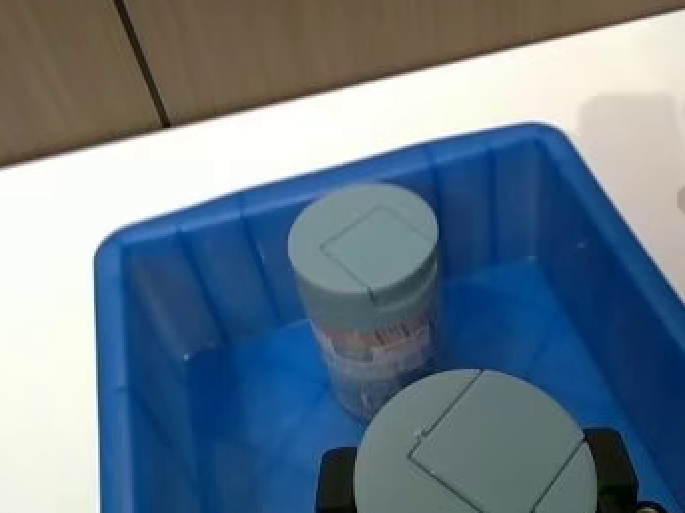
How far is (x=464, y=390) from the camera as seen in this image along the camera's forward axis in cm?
17.3

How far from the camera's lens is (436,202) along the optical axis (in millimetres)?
303

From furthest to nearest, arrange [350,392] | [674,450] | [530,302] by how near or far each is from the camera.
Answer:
[530,302], [350,392], [674,450]

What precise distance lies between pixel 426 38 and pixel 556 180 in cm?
19.1

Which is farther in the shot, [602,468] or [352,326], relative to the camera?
[352,326]

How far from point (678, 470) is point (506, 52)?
0.953ft

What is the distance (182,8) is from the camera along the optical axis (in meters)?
0.405

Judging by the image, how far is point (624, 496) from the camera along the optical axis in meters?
0.159

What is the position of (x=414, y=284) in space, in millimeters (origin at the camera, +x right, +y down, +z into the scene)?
(22, 8, 238)

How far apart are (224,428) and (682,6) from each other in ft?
1.250

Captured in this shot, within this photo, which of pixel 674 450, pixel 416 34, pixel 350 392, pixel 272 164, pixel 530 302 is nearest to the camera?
pixel 674 450

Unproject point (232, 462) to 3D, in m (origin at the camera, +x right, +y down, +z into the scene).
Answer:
(-0.038, 0.073, 0.292)

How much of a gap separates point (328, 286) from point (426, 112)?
22.0cm

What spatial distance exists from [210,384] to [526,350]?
0.123m

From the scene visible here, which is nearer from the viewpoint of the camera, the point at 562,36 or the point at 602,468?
the point at 602,468

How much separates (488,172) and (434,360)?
0.251 feet

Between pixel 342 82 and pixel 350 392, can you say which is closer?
pixel 350 392

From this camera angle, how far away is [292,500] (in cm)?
27.9

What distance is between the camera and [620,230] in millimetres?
255

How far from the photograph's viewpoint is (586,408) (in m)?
0.285

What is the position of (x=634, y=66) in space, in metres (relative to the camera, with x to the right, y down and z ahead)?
(0.170, -0.111, 0.437)

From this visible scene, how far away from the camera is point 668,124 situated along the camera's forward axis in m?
0.396

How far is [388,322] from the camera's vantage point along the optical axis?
244 mm
